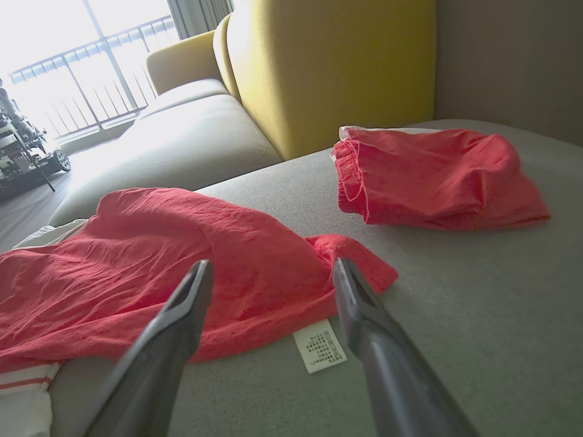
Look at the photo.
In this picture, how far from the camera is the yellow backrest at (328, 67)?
Its depth is about 51.3 cm.
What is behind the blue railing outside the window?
The railing outside the window isn't blue; it looks grey, and only bright, washed-out light shows behind it.
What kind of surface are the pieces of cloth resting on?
They are resting on the grey upholstered seat of a sofa.
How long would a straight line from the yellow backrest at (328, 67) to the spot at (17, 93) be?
~359.4 cm
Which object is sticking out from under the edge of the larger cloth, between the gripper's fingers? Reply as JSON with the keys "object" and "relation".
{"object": "small white label with printed text", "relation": "sticking out from under the edge of the larger cloth"}
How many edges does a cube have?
A cube has twelve edges.
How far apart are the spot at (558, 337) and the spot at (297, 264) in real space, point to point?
Straight line: 15.1 cm.
